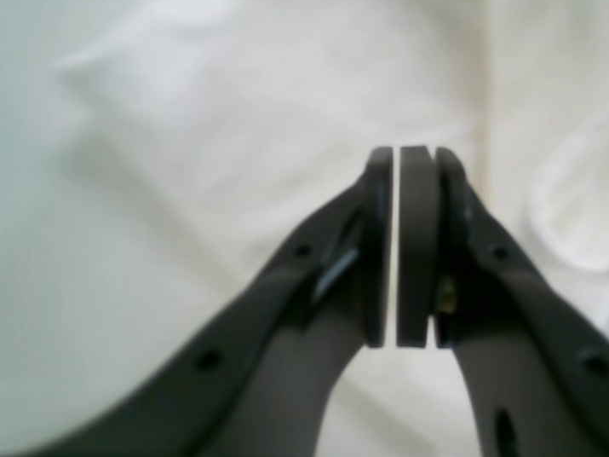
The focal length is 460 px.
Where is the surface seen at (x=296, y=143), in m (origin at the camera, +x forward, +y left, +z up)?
(0.174, 0.002, 0.031)

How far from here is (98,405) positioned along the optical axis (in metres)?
0.22

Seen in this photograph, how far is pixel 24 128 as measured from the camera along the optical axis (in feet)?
0.67

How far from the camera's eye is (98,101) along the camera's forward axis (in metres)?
0.19

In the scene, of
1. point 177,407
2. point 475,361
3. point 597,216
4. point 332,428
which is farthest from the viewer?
point 332,428

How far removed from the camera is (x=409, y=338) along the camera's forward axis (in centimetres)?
9.7

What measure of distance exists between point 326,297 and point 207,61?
0.13 m

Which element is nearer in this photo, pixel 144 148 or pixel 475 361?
pixel 475 361

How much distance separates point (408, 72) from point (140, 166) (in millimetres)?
108

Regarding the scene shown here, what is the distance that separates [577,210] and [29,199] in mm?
208

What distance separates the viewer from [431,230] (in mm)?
89

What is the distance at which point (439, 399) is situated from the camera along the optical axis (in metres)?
0.18

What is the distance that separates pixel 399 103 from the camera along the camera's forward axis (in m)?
0.16

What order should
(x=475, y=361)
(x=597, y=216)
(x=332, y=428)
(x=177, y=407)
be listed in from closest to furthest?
(x=177, y=407), (x=475, y=361), (x=597, y=216), (x=332, y=428)

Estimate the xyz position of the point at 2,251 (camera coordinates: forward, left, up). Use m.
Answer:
(0.216, 0.118, -0.009)

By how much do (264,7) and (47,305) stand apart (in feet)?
0.49

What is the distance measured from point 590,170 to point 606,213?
16 millimetres

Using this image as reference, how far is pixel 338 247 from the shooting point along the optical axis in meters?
0.09

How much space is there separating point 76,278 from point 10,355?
0.158ft

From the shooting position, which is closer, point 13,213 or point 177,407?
point 177,407

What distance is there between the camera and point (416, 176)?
0.314 ft

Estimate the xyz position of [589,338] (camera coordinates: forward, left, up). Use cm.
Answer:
(5.9, -4.0, -1.6)
